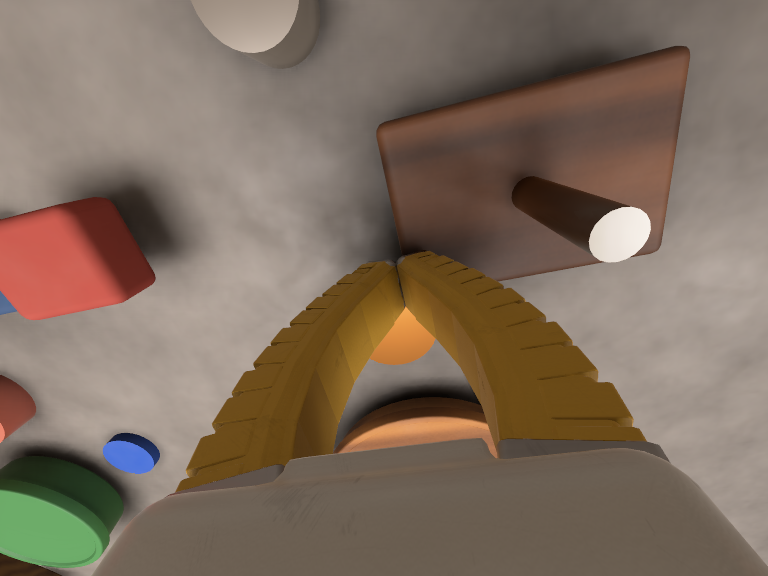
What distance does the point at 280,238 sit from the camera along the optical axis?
193mm

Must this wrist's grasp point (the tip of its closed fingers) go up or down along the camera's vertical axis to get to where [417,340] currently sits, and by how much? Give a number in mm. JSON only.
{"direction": "down", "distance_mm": 36}

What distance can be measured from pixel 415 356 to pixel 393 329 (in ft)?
0.08

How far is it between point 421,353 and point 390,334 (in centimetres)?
2.4

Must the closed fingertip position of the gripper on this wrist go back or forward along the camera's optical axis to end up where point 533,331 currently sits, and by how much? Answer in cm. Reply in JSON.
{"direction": "back", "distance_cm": 8.4}

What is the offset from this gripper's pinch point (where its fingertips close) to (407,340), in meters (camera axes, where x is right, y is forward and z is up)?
(0.006, 0.030, -0.036)

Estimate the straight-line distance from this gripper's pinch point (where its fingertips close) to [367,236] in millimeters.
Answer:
40

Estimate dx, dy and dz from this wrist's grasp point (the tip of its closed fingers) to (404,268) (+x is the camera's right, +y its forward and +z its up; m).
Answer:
(0.001, -0.018, 0.006)

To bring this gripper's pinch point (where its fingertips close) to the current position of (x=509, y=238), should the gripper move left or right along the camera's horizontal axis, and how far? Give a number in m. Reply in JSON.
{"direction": "right", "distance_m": 0.054}

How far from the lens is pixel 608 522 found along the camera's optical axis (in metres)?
0.04

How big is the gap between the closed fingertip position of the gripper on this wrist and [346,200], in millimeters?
57

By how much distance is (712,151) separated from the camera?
0.16m

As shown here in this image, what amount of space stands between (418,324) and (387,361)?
0.113 feet

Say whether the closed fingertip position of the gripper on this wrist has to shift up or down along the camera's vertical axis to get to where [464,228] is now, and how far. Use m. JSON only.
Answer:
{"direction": "up", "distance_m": 0.026}

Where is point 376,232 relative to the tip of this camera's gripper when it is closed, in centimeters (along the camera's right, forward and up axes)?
(-1.3, 2.1, 3.0)

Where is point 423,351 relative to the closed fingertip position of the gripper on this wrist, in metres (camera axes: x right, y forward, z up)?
(0.016, 0.033, -0.044)

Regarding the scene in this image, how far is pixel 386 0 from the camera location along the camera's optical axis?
0.14 meters

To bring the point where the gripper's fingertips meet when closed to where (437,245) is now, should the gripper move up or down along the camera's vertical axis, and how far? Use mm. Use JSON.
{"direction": "up", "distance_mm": 19}

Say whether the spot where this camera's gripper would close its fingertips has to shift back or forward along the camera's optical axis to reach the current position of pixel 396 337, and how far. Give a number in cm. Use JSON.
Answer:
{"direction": "forward", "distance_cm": 2.9}

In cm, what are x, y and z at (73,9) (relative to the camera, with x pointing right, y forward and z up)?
(-14.5, 14.8, 13.0)
